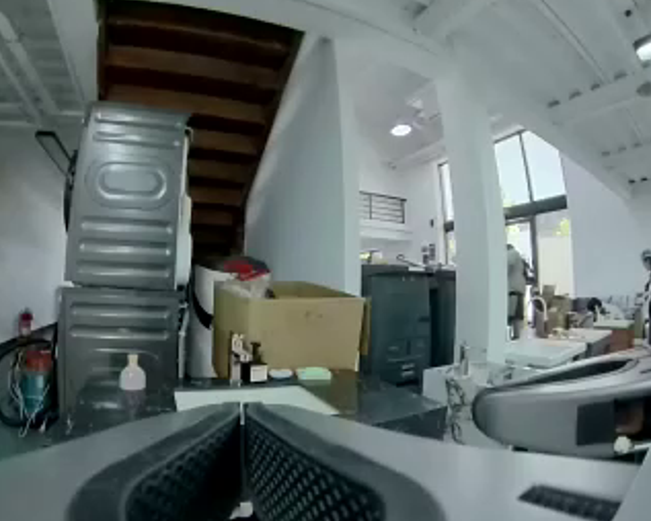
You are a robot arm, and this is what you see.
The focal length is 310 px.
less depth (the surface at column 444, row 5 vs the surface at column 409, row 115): the surface at column 444, row 5
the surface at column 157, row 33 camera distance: 1.42 meters
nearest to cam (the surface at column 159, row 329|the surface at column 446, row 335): the surface at column 159, row 329
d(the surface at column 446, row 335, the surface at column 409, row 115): 2.11 meters
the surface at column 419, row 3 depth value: 1.68 meters
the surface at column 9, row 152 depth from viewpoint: 2.07 meters
